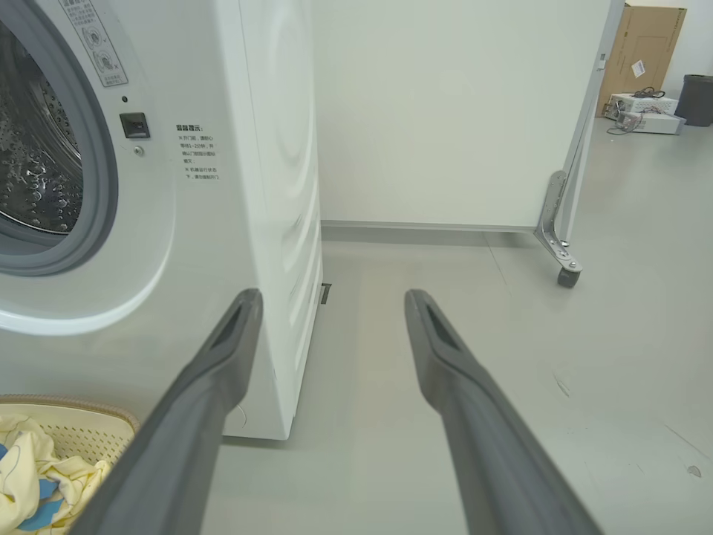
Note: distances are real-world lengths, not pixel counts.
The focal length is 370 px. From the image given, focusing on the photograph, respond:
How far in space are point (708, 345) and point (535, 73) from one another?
2.131ft

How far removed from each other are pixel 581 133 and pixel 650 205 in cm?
69.2

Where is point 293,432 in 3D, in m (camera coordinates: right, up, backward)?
(-0.101, -0.262, -0.549)

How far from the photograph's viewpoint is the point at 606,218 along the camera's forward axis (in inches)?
49.59

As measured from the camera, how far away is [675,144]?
6.756 ft

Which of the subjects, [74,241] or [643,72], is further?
[643,72]

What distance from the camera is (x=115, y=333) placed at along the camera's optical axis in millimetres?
396

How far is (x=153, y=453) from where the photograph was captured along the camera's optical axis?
56mm

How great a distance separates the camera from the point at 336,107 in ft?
2.815

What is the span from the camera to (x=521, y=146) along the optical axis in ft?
2.950

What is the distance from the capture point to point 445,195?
966mm

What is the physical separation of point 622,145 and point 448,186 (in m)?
1.639

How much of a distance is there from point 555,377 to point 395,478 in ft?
1.181

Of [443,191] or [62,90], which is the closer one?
[62,90]

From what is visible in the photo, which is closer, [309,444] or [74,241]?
[74,241]

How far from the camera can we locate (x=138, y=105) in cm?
29.3

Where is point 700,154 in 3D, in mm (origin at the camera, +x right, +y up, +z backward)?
(1686, 553, -1928)

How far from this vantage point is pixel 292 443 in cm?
53.5

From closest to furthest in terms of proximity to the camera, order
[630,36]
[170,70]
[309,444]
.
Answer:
[170,70] → [309,444] → [630,36]

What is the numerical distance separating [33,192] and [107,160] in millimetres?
390

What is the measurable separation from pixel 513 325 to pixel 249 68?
27.59 inches

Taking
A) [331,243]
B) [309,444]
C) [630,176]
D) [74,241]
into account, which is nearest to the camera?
[74,241]

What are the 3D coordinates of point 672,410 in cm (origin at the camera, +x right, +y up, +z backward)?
(51.8, -23.5, -61.4)
